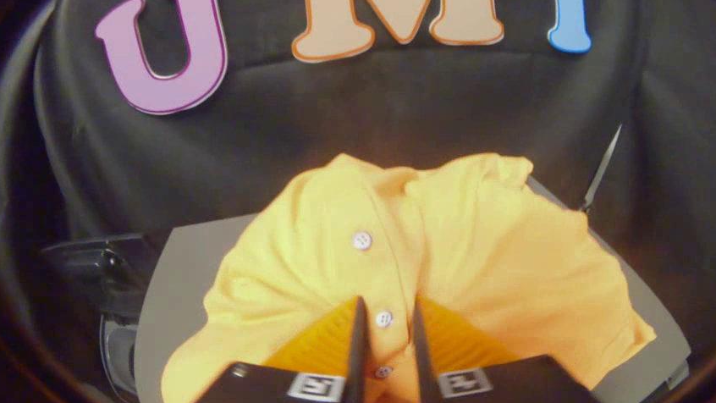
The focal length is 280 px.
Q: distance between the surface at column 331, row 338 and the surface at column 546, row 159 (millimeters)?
about 735 mm
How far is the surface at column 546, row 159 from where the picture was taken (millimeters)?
about 601 mm
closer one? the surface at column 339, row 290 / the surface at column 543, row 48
the surface at column 339, row 290
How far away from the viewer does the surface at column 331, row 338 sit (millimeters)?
about 100 mm
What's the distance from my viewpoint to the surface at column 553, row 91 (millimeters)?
about 466 mm
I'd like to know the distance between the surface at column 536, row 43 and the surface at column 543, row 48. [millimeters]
about 27 mm
